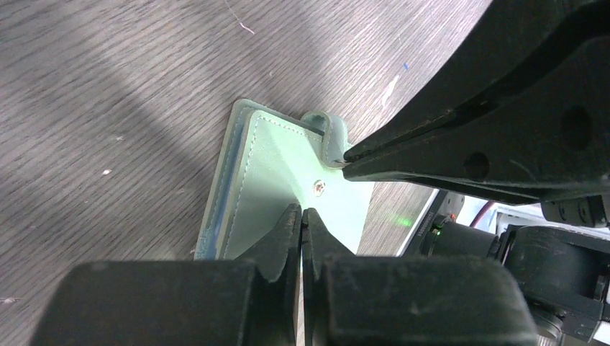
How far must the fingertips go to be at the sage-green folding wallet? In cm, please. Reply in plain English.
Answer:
The Euclidean distance from the gripper fingertips to the sage-green folding wallet is 3 cm.
